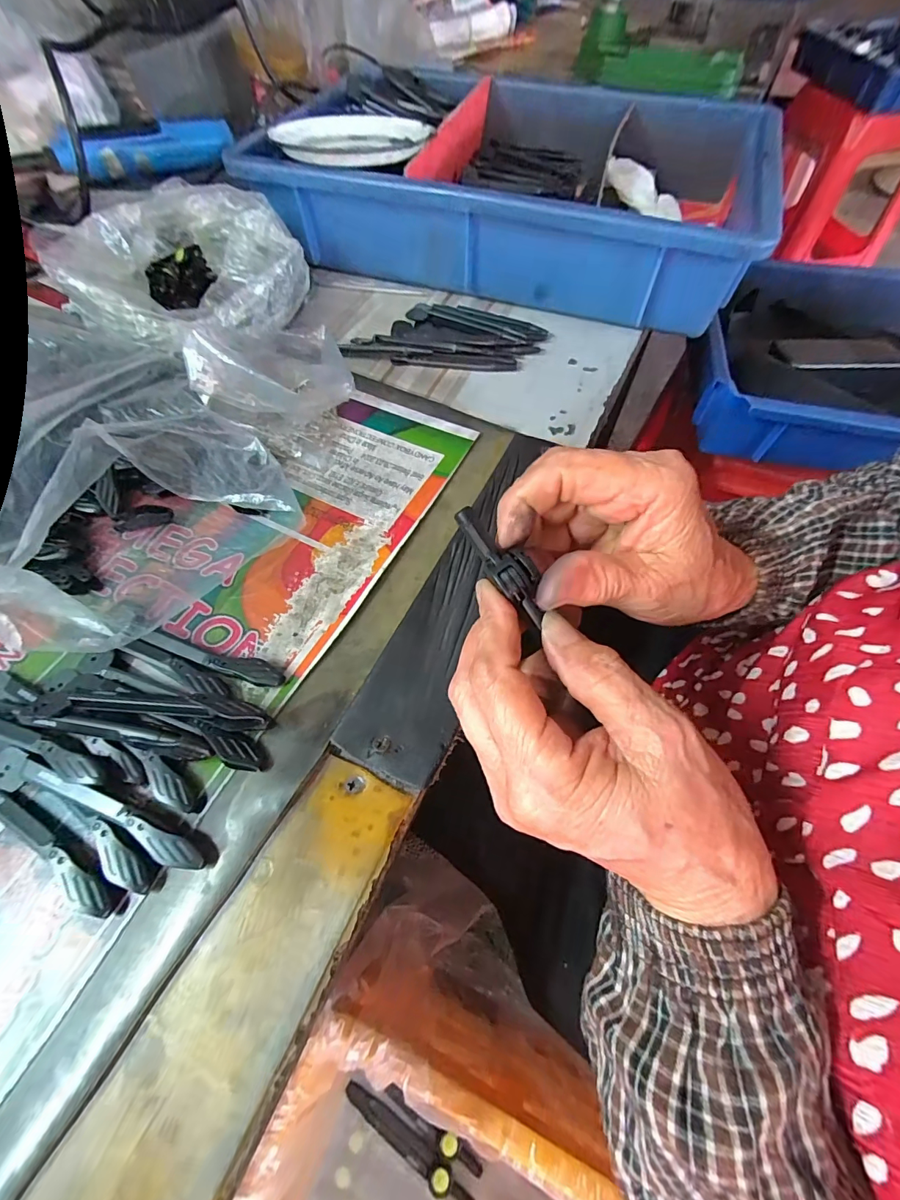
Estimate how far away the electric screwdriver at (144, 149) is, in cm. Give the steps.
Edges: (56, 160), (233, 142)
Physical size across the line of sight ≈ 17.8 cm
Apparent size = √((233 - 56)² + (160 - 142)²) = 178 px
Focal length ≈ 450 px
Depth = focal length · physical size / apparent size = 450 · 17.8 / 178 = 45.0 cm
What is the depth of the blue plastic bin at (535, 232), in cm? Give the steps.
Edges: (223, 167), (782, 226)
Physical size across the line of sight ≈ 53.2 cm
Apparent size = √((782 - 223)² + (226 - 167)²) = 562 px
Depth = focal length · physical size / apparent size = 450 · 53.2 / 562 = 42.6 cm
